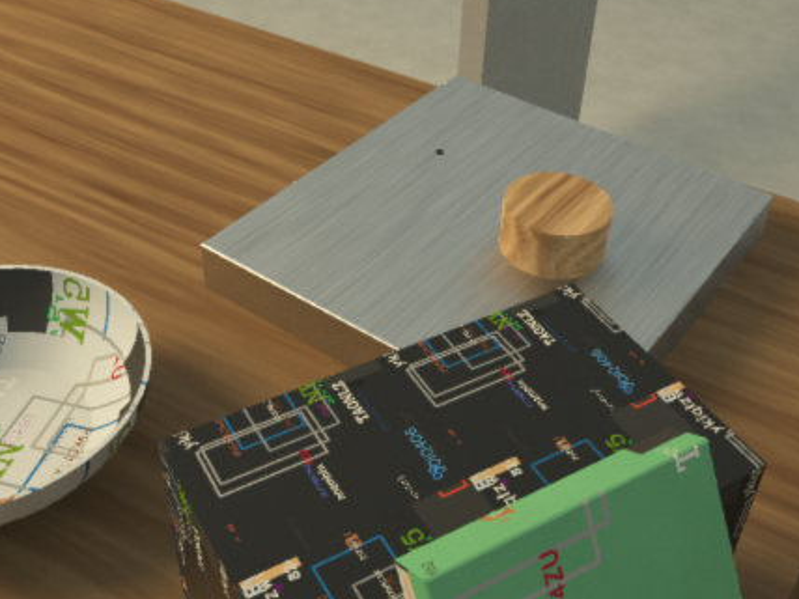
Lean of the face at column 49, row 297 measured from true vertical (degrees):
27
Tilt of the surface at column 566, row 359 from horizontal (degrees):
0
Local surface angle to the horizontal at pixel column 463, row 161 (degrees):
0
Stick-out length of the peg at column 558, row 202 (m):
0.02
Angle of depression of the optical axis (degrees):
41
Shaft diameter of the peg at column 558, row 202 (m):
0.04
